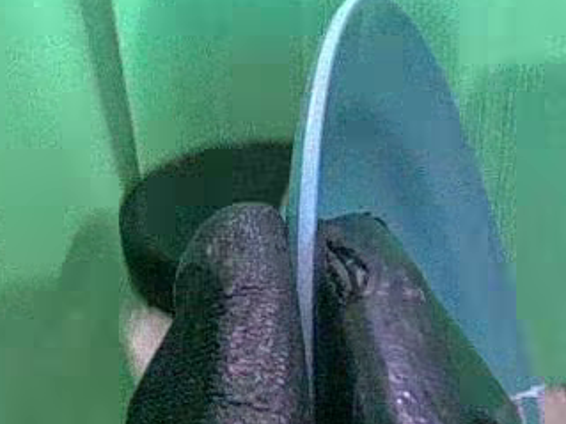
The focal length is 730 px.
[request] Please identify which of pixel (313,330) and pixel (192,22) is nearest the camera.
[reply] pixel (313,330)
[request] How far do you reckon pixel (313,330) is from pixel (192,22)? A rough figure will do. Write numbers in words.
[reply] twenty-seven centimetres
[request] How far from the camera would you say pixel (373,222) is? A rough figure will do. Write numbers in words.
[reply] nine centimetres
